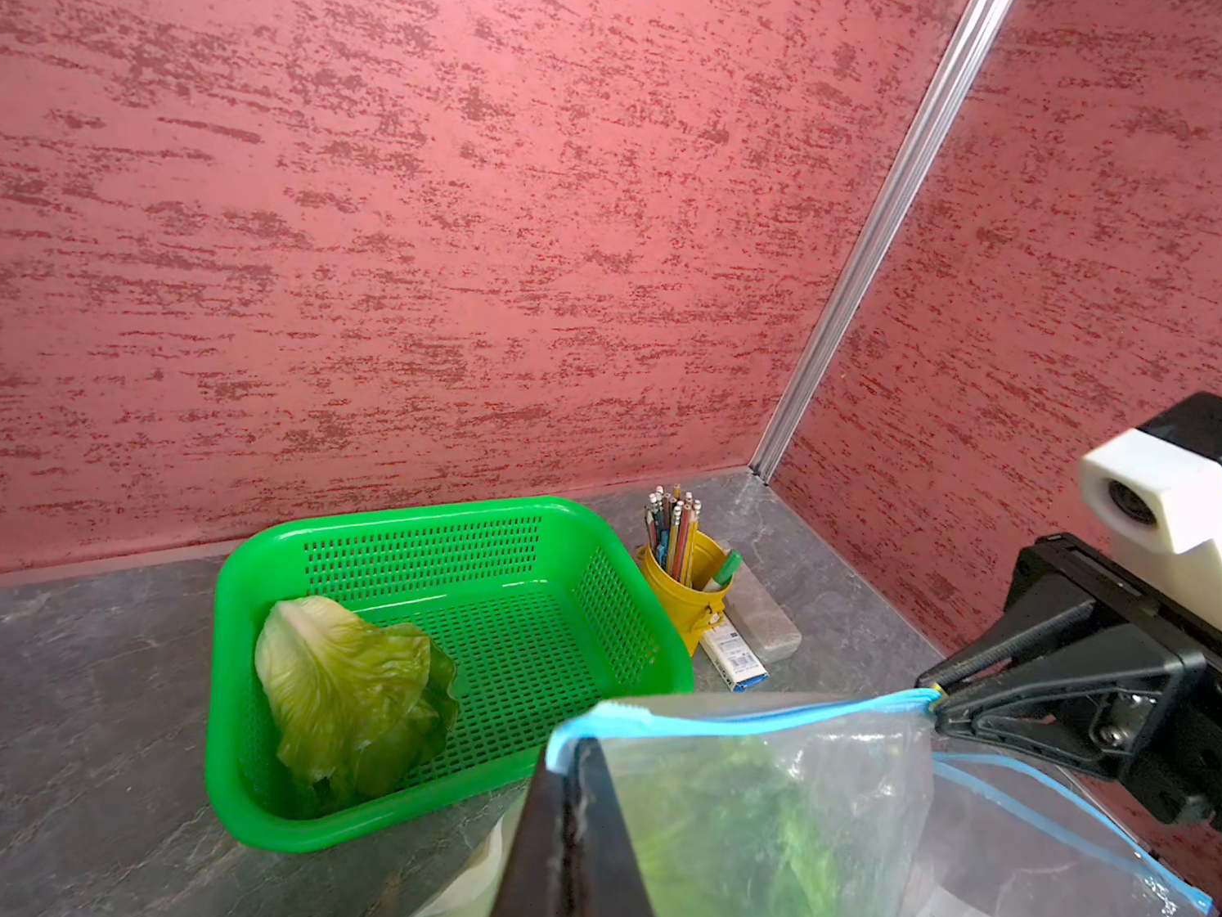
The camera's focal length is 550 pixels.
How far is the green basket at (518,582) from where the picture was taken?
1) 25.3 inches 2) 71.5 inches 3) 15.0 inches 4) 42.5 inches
1
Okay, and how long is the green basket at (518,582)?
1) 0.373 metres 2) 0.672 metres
1
